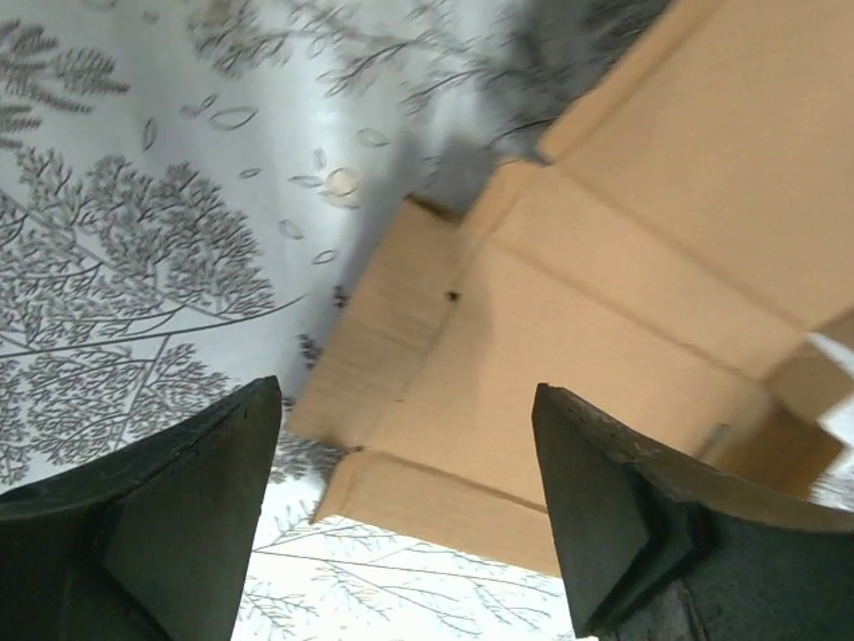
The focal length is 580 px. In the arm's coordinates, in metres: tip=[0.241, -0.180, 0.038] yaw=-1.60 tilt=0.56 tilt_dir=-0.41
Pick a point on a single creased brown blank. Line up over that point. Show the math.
Single creased brown blank: pixel (645, 267)
Going straight down, the gripper lands at: (384, 356)
Offset right in the image ~ 0.081 m
Offset up in the image ~ 0.025 m
Image right, in the arm's axes = (cos(yaw), sin(yaw)) = (cos(-1.60), sin(-1.60)) = (-0.029, -1.000)
Image up, in the arm's axes = (-sin(yaw), cos(yaw)) = (1.000, -0.029)
Move = offset right * image right + offset up * image up = 0.081 * (-0.029, -1.000) + 0.025 * (1.000, -0.029) = (0.023, -0.082) m
Goal = tip + move = (0.241, -0.180) + (0.023, -0.082) = (0.264, -0.262) m
Length of the move = sqrt(0.023**2 + (-0.082)**2) = 0.085 m
Lined up before the move (within 0.02 m)? 0.085 >= 0.02, so no
